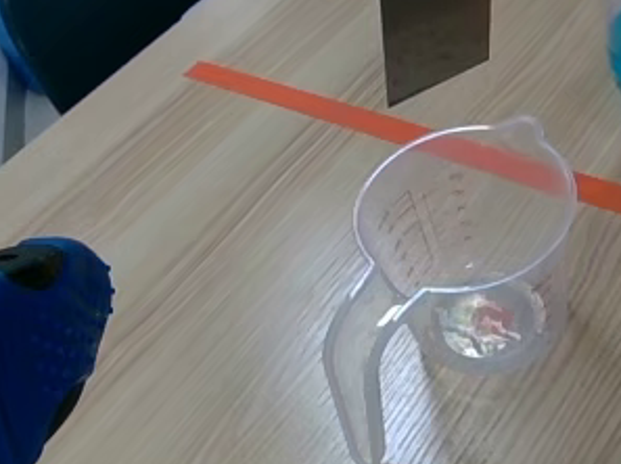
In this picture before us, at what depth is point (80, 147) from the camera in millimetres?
606

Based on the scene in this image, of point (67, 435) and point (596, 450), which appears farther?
point (67, 435)

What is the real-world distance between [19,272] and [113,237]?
0.439 m

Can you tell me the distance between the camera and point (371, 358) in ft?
1.094

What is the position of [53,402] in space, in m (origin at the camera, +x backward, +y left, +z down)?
(-0.105, 0.032, 0.021)

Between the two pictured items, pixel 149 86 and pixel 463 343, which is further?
pixel 149 86

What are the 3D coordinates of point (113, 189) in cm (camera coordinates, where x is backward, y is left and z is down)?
(-56.1, 13.1, -2.9)

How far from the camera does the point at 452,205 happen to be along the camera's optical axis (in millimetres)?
392

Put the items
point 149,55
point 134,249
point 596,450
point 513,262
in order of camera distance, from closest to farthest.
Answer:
point 596,450 < point 513,262 < point 134,249 < point 149,55

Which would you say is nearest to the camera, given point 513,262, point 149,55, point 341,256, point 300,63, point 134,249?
point 513,262

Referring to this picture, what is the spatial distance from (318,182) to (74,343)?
40.6 centimetres

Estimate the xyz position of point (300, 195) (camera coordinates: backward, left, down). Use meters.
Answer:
(-0.504, 0.006, -0.022)

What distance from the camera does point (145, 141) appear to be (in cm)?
59.0

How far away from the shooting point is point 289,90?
58.3 cm

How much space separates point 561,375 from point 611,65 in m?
0.210

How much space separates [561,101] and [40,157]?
369mm

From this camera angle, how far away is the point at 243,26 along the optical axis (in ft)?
2.168

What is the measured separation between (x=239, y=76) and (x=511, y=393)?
34.1 centimetres

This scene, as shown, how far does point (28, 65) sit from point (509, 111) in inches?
16.05

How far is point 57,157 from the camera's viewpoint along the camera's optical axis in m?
0.606

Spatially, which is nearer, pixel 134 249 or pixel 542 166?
pixel 542 166

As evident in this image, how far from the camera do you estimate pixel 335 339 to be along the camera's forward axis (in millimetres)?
337

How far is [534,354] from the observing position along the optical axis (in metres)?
0.373
